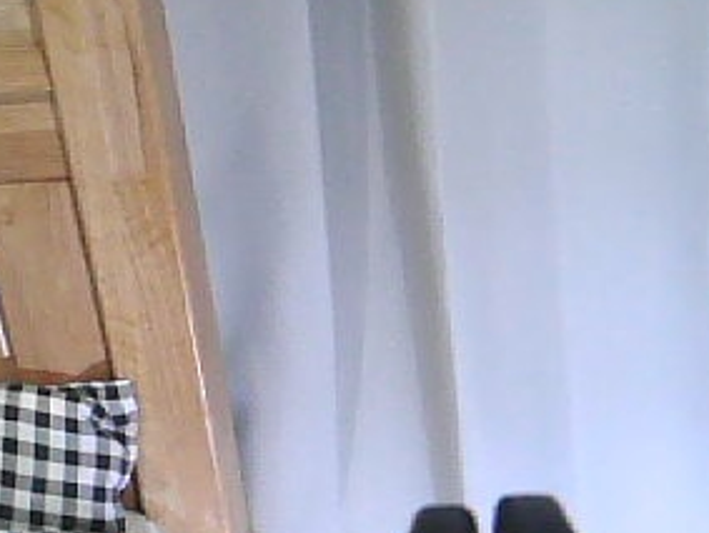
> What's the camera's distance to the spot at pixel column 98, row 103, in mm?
The spot at pixel column 98, row 103 sits about 788 mm away.
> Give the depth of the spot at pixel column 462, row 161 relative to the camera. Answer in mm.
I'd estimate 862 mm.
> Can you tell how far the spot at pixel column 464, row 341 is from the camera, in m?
Depth: 0.898 m.
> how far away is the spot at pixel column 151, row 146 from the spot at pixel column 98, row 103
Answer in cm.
Roughly 4.0 cm.
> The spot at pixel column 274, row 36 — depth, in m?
Approximately 0.910 m.
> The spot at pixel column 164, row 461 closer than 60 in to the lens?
Yes.
